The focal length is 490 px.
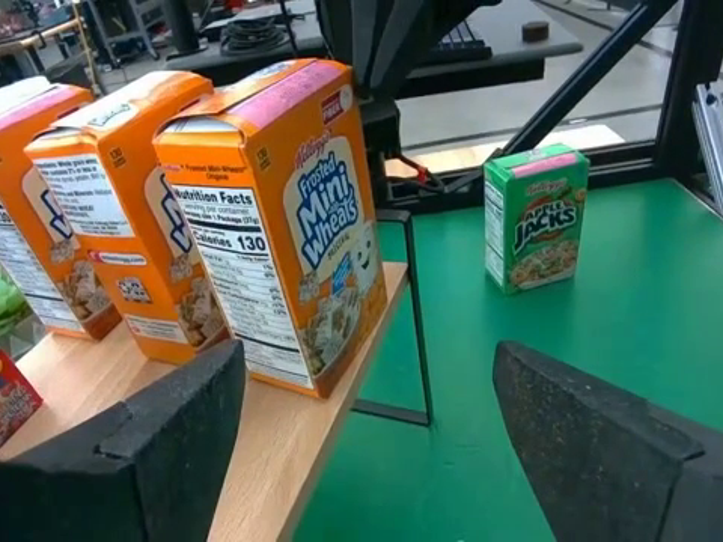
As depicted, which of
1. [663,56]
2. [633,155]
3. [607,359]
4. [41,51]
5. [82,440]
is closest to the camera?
[82,440]

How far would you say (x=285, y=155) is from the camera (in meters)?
0.161

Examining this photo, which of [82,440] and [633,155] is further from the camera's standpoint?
[633,155]

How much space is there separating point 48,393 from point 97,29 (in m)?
5.584

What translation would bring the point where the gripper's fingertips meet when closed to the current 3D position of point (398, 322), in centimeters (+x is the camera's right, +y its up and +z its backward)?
(3.2, -2.9, -35.2)

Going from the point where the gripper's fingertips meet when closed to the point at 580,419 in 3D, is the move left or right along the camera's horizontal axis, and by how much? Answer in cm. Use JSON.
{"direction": "right", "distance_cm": 3.2}

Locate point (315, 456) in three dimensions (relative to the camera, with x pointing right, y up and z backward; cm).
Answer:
(-1.8, -7.3, -19.0)

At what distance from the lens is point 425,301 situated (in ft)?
1.575

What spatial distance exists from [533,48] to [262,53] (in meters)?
0.494

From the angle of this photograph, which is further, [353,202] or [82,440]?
[353,202]

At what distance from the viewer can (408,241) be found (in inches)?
10.58

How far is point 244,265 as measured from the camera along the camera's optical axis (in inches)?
6.76

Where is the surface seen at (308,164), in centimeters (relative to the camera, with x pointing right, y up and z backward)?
(-1.9, 3.8, -17.3)

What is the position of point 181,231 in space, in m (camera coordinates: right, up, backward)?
(-0.079, 0.017, -0.209)

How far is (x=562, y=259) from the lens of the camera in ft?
1.503

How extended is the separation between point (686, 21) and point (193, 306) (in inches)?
21.99

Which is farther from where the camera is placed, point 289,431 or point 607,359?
point 607,359

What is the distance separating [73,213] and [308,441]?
134 millimetres

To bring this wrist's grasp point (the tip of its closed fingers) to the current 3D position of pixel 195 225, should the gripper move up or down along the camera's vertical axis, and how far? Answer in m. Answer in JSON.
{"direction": "up", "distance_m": 0.036}

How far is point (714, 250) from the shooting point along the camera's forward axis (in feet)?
1.573

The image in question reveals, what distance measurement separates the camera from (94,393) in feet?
0.768

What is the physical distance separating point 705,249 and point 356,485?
15.72 inches

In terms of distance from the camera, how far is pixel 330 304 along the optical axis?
0.198 metres

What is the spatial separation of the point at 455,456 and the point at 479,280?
199 millimetres

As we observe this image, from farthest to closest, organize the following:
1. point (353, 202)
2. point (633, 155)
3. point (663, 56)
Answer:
point (663, 56) → point (633, 155) → point (353, 202)

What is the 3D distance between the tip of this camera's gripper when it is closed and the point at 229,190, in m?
0.078

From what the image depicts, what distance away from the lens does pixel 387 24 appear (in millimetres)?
186
